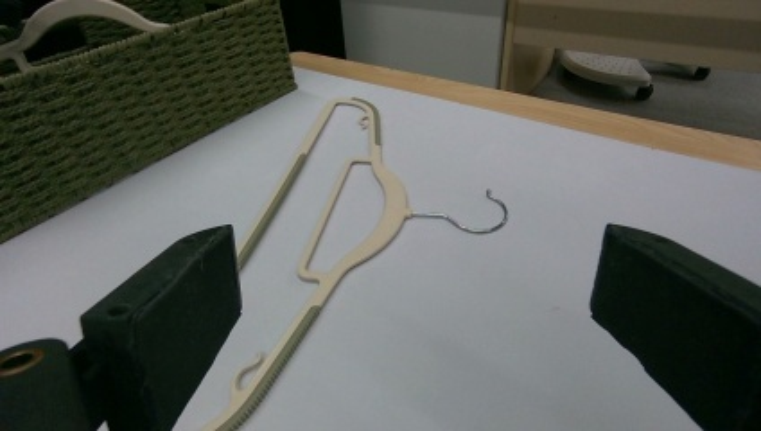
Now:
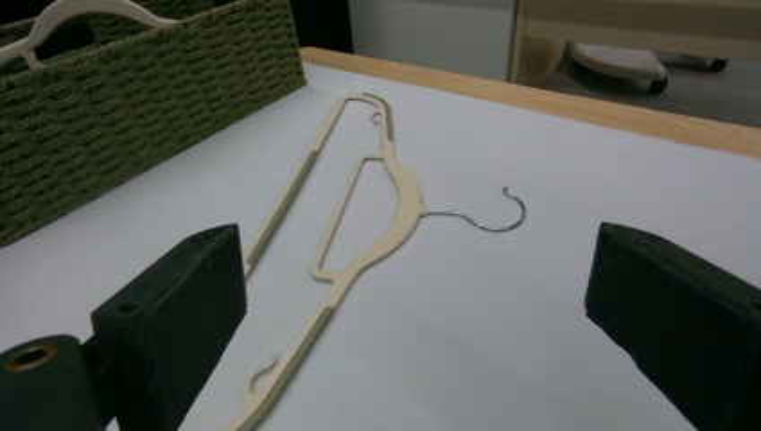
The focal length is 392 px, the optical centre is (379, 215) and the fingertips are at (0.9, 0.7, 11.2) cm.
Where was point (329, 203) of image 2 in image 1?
[317, 206]
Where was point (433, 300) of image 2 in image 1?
[417, 300]
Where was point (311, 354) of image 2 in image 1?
[297, 352]
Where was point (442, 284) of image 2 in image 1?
[426, 284]
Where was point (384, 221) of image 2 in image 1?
[371, 223]
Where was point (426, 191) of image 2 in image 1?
[411, 194]
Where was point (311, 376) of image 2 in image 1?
[296, 373]
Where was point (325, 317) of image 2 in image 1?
[311, 315]
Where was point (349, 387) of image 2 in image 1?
[333, 383]
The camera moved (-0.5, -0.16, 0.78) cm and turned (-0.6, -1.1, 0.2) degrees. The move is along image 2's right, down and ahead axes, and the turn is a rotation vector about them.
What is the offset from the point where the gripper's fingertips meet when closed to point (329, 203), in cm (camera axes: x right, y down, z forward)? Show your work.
Match in image 1: (317, 206)
Lens distortion: small
Without the rotation = (317, 206) rotated by (0.6, 1.1, -0.2) degrees = (325, 202)
Parallax in x = 325 - 329 = -4 px, too small to triangulate
Depth by eye ~ 33.7 cm
Right of the camera = (x - centre x) * depth / focal length = (329 - 379) * 33.7 / 392 = -4.3 cm
Down from the camera = (y - centre y) * depth / focal length = (203 - 215) * 33.7 / 392 = -1.0 cm
From the fingertips = (right, down, depth) - fingertips = (-4.3, -1.0, 33.7) - (0.9, 0.7, 11.2) = (-5.2, -1.7, 22.5) cm
Would the fingertips close on that exact spot? no
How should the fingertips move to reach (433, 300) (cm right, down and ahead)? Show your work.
Match in image 1: (417, 300)
Lens distortion: small
Without the rotation = (417, 300) rotated by (0.6, 1.1, -0.2) degrees = (425, 296)
Parallax in x = 425 - 433 = -8 px, too small to triangulate
Depth by eye ~ 25.2 cm
Right of the camera = (x - centre x) * depth / focal length = (433 - 379) * 25.2 / 392 = 3.5 cm
Down from the camera = (y - centre y) * depth / focal length = (300 - 215) * 25.2 / 392 = 5.5 cm
From the fingertips = (right, down, depth) - fingertips = (3.5, 5.5, 25.2) - (0.9, 0.7, 11.2) = (2.6, 4.8, 14.0) cm
Would the fingertips close on that exact spot? no
